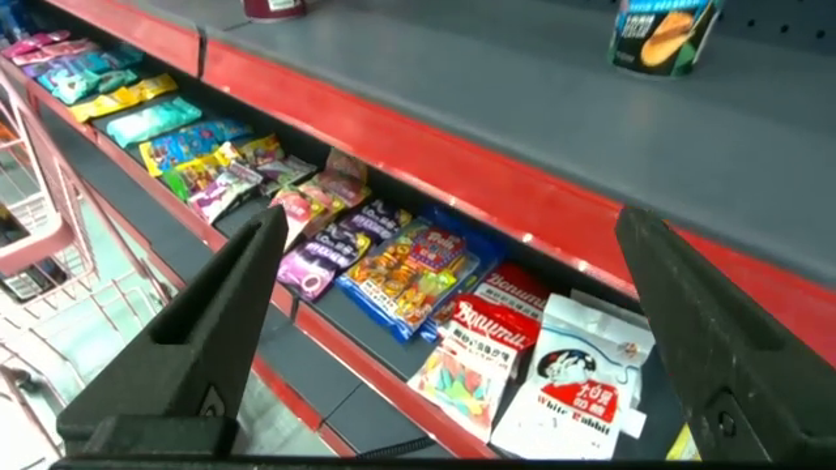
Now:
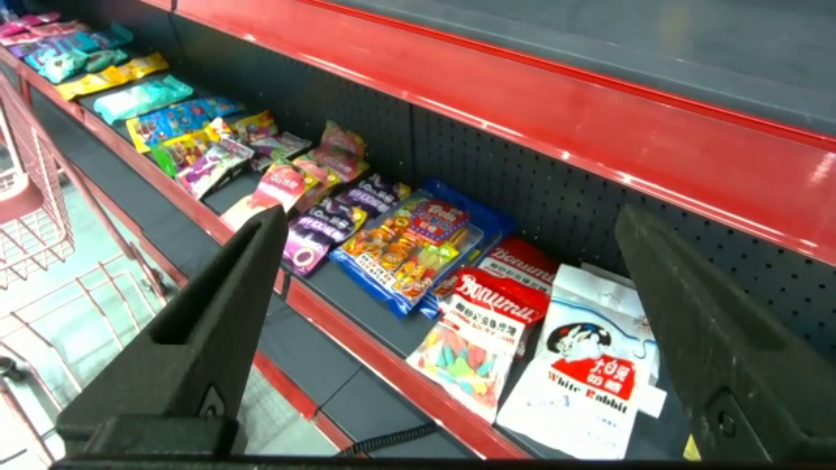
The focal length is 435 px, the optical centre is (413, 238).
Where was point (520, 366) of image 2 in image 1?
[512, 389]
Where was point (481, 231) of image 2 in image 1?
[477, 258]
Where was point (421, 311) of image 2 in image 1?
[421, 335]
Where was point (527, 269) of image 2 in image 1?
[520, 295]
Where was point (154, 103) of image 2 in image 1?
[165, 126]
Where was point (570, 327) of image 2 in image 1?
[558, 353]
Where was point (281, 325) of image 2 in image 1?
[287, 342]
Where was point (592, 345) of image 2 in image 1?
[578, 370]
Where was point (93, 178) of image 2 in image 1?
[104, 195]
